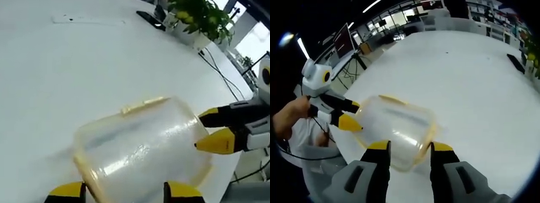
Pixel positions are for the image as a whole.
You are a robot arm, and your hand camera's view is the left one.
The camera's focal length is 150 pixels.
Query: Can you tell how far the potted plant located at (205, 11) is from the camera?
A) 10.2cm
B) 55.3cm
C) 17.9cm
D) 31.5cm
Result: B)
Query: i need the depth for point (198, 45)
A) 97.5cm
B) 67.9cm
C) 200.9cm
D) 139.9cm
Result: B)
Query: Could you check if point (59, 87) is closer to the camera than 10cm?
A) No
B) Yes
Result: A)
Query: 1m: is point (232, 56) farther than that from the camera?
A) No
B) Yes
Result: B)
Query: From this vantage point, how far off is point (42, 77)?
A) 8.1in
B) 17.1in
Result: A)
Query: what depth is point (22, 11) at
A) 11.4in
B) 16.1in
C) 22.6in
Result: A)
